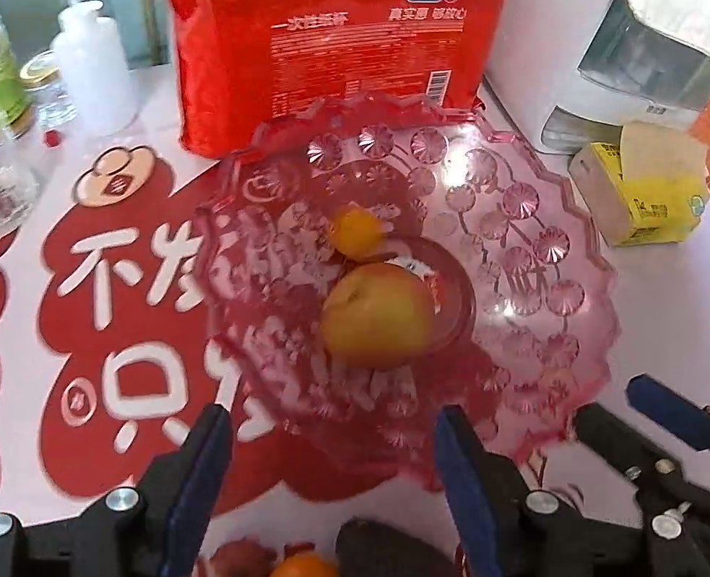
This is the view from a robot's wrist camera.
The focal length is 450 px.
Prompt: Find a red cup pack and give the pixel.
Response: column 329, row 53

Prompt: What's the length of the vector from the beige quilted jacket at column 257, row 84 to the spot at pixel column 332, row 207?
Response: I'd need a view that shows the beige quilted jacket, and this one doesn't.

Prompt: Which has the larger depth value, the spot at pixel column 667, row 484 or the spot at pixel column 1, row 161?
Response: The spot at pixel column 1, row 161.

